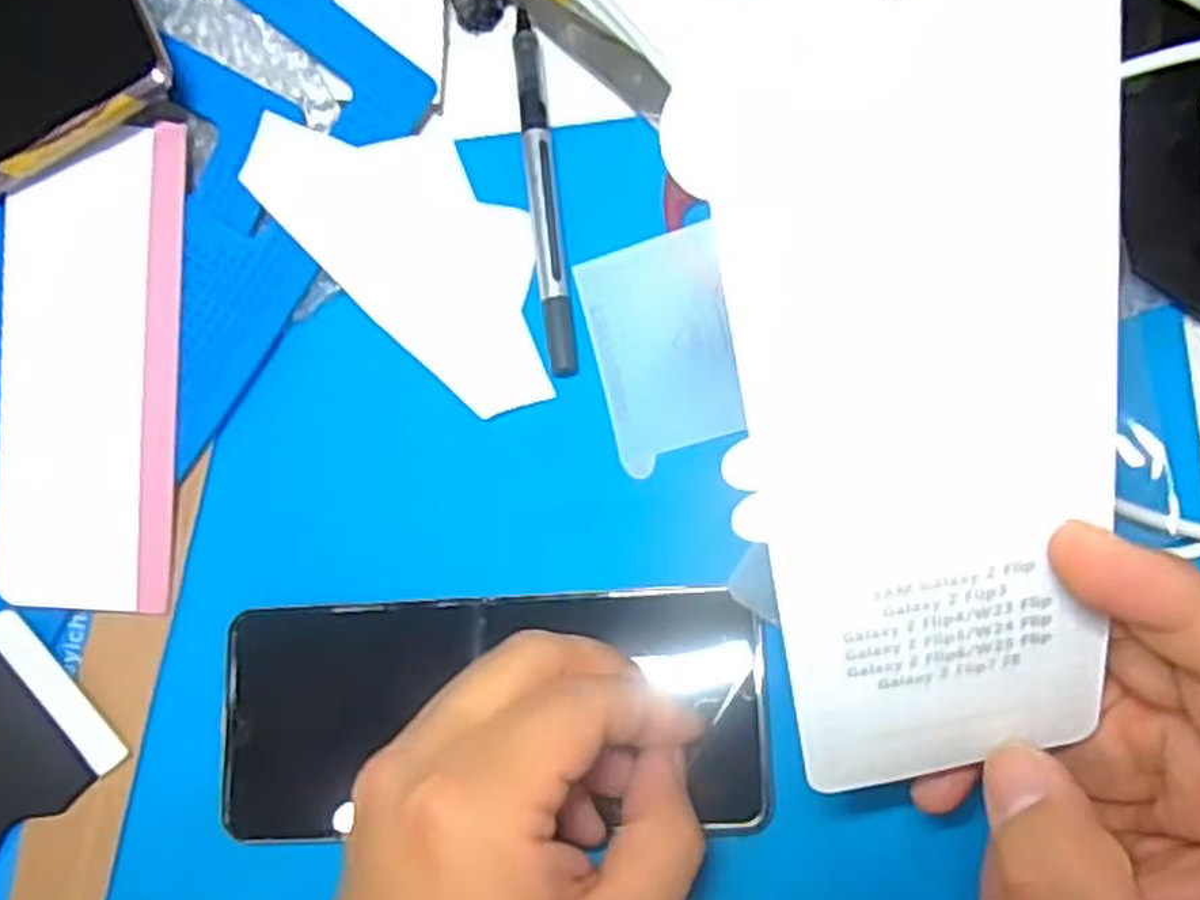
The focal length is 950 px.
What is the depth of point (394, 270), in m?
0.30
